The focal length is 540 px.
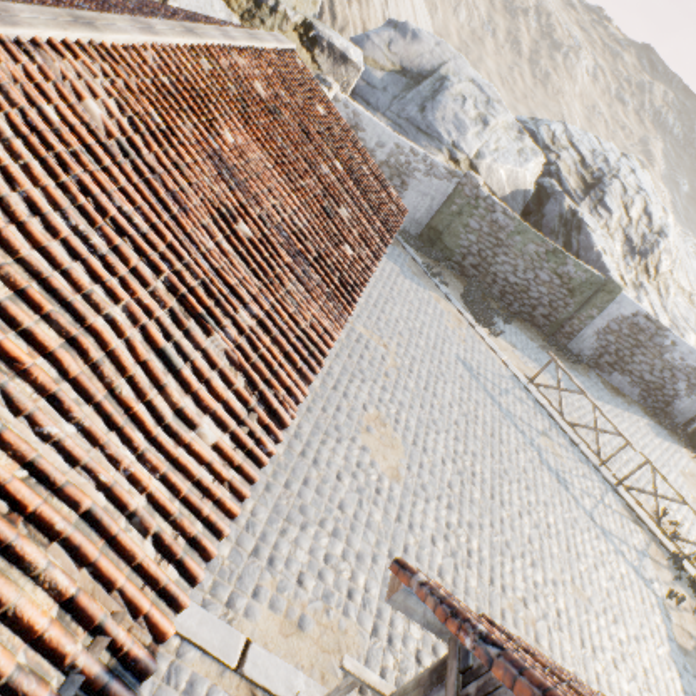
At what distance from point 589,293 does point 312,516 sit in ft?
47.7

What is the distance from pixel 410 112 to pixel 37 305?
18.0 meters

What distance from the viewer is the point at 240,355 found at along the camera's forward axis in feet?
16.6

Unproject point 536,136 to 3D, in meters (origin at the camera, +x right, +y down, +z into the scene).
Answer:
(9.09, -10.23, 24.19)

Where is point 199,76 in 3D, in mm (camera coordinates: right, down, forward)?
(-1967, -3645, 6840)

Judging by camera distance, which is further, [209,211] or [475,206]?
[475,206]

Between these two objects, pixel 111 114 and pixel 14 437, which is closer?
pixel 14 437

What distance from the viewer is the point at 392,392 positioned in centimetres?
1213

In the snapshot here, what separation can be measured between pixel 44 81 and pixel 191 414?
10.5 feet

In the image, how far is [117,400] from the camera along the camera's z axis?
3.92 m

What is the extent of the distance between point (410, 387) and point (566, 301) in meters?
9.67

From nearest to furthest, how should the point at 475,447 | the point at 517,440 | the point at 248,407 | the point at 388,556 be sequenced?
the point at 248,407
the point at 388,556
the point at 475,447
the point at 517,440

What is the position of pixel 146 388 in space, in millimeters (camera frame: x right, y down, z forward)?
(-1468, 270, 4095)

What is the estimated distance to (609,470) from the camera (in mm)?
14736

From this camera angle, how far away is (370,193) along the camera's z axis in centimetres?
1009

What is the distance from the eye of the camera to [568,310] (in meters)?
19.4

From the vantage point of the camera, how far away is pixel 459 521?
10.4 metres

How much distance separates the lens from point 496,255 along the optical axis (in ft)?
62.5

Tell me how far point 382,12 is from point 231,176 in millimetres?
39045

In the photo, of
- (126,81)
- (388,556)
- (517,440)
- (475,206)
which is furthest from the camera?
(475,206)

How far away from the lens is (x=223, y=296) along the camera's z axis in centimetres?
531

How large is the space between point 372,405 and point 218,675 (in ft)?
18.8

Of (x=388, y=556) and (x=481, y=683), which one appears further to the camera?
(x=388, y=556)
